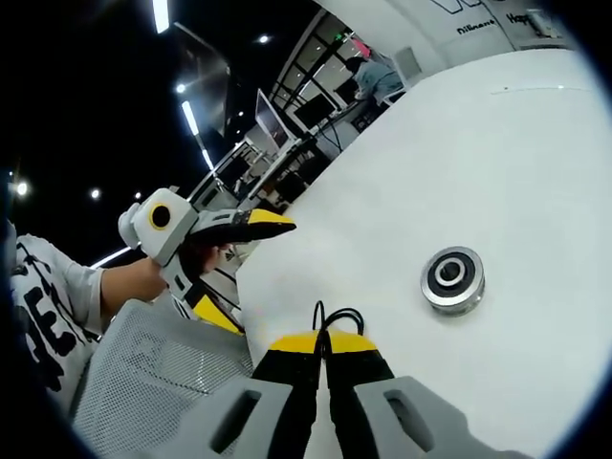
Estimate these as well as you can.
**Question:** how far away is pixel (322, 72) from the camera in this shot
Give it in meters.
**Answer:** 2.922 meters

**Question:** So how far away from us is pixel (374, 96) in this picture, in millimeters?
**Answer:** 1632 millimeters

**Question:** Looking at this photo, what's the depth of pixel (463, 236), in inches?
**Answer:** 4.9 inches

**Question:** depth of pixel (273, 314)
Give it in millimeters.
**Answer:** 243 millimeters

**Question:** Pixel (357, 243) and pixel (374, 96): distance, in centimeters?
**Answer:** 206.6 centimeters

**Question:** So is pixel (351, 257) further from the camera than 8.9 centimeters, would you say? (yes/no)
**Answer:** Yes

